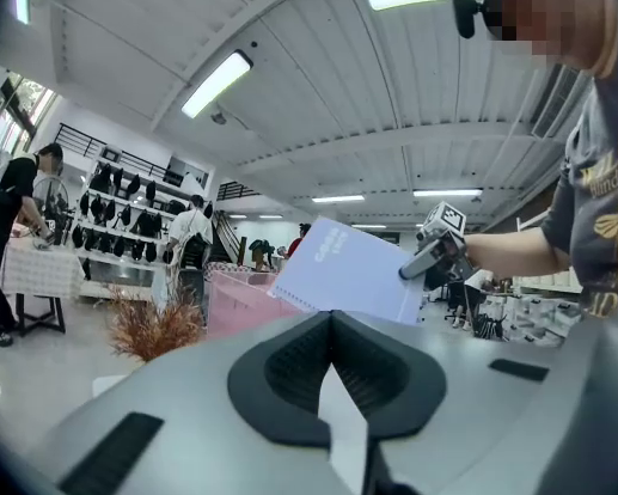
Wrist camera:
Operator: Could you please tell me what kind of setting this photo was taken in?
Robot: A large indoor workshop or warehouse-like space
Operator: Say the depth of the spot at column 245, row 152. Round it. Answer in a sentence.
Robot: From where the picture was taken, the spot at column 245, row 152 is about 3.0 meters away.
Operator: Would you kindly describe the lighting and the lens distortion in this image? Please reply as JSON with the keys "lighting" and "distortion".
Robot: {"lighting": "bright ceiling lights", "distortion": "strong wide-angle curvature"}
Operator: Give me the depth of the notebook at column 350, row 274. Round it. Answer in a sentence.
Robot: Relative to the camera, the notebook at column 350, row 274 sits at a depth of 0.3 meters.
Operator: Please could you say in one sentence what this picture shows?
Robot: A wide-angle view over a gripper's dark jaws shows a person at the right using a hand-held device to hold a pale notebook near a pink bin, with other people and shelves of dark items in the background.
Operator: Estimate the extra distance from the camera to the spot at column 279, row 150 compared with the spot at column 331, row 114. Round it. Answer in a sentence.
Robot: Taking the spot at column 331, row 114 as the reference, the spot at column 279, row 150 is farther away by 1.0 meters.
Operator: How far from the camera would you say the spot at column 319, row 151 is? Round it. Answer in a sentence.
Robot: From the viewpoint of this photo, the spot at column 319, row 151 is 2.5 meters away.
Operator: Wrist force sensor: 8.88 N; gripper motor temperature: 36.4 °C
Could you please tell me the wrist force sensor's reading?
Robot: 8.88 N
